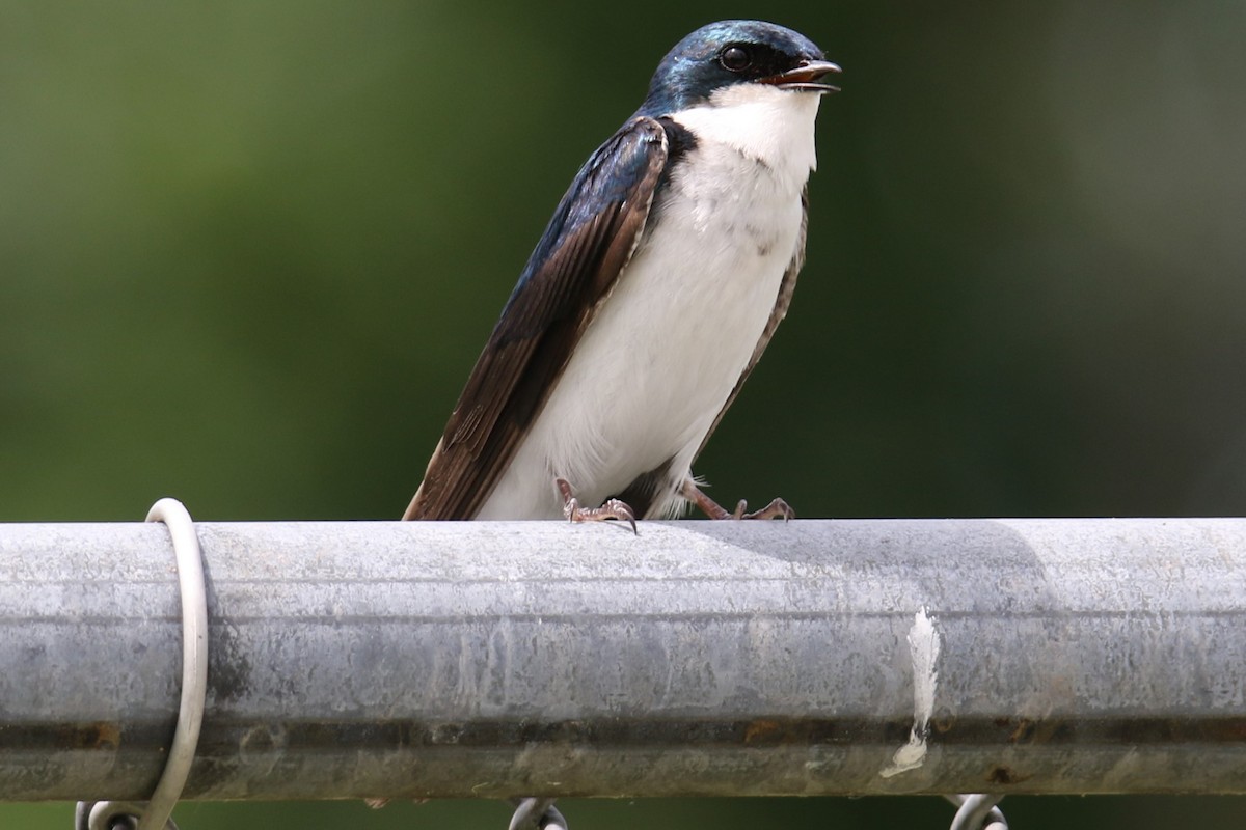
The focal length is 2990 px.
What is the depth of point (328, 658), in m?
0.272
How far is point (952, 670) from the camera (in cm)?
28.0
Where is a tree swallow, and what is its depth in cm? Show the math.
Position in the image: (643, 297)
Edges: (519, 517), (792, 31)
Size in pixels = sqrt((792 - 519)^2 + (517 - 31)^2) = 557 px
Actual size: about 8.4 cm
Distance from the camera = focal length * actual size / size in pixels = 2990 * 8.4 / 557 = 45.1 cm
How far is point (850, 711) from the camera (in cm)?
27.9
